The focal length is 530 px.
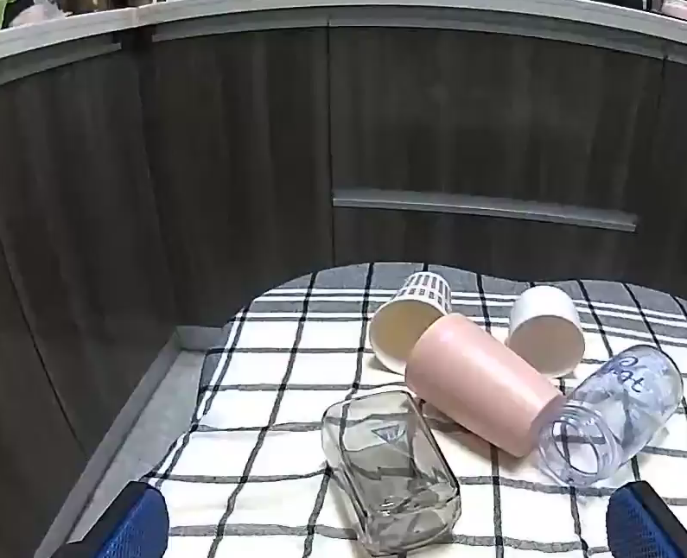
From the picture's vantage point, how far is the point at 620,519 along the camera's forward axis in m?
0.090

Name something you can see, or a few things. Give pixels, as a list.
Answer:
- square glass cup [391, 473]

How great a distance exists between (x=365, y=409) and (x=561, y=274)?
2.457ft

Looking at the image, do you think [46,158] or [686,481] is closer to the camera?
[686,481]

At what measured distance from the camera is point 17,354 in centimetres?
67.9

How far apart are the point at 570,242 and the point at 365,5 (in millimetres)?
583

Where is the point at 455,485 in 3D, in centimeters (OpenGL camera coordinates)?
(6.6, -12.2, -29.2)

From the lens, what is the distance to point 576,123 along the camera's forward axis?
0.858 meters

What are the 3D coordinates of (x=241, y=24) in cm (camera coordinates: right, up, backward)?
(-19.0, 46.3, -87.4)

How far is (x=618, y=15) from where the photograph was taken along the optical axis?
2.381ft

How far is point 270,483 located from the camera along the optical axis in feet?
1.151

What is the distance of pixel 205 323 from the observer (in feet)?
4.027

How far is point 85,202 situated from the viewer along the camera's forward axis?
842 mm

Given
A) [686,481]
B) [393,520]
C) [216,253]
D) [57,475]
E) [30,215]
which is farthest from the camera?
[216,253]

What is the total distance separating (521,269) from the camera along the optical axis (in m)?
1.011

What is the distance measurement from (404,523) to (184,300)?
101.1 cm

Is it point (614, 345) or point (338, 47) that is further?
point (338, 47)

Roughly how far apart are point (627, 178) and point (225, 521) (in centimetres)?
90.3
